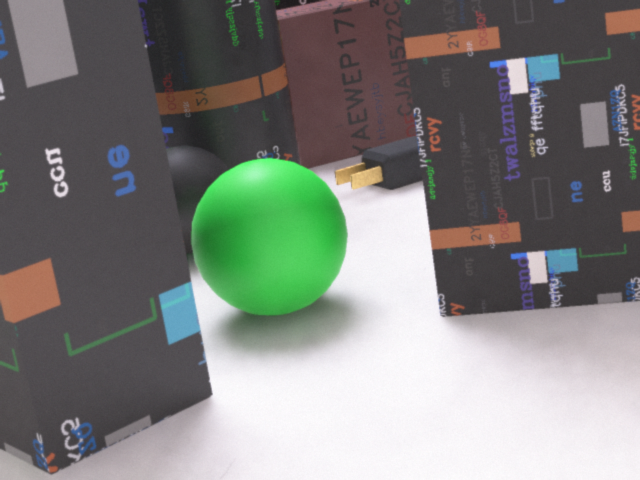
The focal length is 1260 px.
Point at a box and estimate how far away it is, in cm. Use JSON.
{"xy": [346, 77], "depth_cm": 60.7}
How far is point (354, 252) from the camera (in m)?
0.476
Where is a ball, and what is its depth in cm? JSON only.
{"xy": [269, 237], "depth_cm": 39.5}
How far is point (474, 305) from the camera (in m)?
0.396
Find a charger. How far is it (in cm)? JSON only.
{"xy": [385, 166], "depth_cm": 54.5}
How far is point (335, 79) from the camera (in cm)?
60.5
